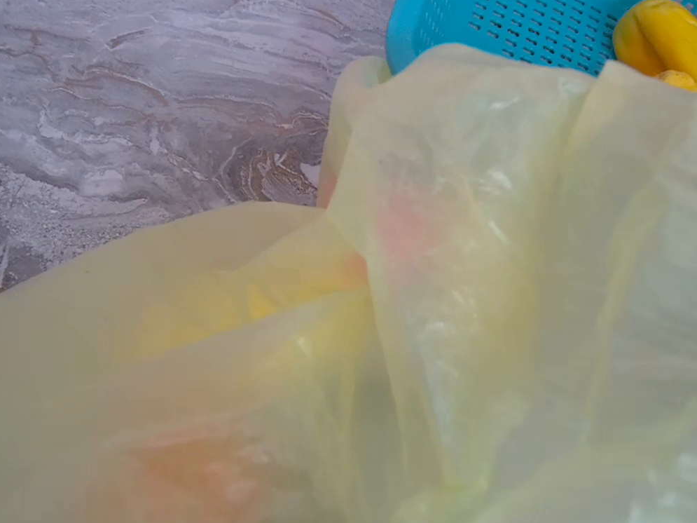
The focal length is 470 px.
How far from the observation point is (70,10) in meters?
0.327

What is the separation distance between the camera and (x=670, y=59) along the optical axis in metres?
0.332

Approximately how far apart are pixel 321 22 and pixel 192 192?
0.483ft

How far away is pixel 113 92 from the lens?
1.040ft

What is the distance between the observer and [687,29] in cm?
33.2

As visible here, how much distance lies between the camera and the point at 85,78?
0.317m

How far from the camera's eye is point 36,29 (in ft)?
1.053

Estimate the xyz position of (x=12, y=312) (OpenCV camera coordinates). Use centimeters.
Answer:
(-18.3, 2.7, 27.4)

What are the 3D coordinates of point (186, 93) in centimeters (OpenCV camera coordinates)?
(-10.3, -10.0, 32.3)

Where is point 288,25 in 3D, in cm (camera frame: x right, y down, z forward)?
(-3.9, -15.2, 34.5)

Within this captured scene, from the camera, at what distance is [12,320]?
0.891 ft

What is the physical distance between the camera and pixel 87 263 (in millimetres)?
286

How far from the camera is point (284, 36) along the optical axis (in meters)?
0.343

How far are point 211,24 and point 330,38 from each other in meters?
0.080
